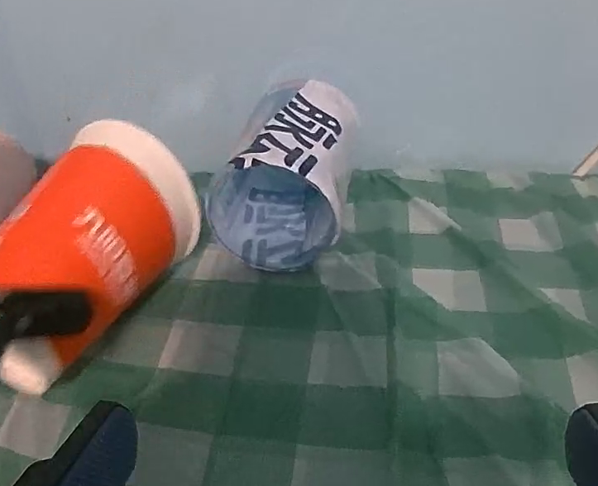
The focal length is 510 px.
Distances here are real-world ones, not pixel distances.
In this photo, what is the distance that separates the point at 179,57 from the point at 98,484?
0.953 ft

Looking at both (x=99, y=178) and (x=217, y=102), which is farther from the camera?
(x=217, y=102)

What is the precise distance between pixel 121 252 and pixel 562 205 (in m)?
0.26

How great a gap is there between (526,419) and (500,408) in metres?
0.01

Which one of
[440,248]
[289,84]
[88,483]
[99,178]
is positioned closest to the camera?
[88,483]

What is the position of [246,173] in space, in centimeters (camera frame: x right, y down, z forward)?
(-2.6, -3.5, 25.4)

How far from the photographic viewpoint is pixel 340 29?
296mm

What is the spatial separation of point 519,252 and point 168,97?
0.25 meters

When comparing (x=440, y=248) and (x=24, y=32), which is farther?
(x=24, y=32)

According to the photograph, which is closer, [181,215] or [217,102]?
[181,215]

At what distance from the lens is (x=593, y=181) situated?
0.31 m

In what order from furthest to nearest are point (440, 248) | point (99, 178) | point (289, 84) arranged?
point (289, 84), point (440, 248), point (99, 178)

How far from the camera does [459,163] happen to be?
1.129ft

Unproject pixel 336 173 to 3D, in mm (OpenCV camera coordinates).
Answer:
(20, -38, 276)

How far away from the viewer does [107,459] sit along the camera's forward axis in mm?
93

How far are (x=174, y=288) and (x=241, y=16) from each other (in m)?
0.17

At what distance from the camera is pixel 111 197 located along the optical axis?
21.6cm

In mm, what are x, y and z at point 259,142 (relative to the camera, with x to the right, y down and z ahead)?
(-20, -50, 248)

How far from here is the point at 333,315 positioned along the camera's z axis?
0.803 ft

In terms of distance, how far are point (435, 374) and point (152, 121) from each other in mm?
262

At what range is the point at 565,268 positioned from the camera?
0.817 feet

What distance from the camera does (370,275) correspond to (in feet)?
0.86

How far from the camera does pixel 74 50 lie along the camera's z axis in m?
0.32
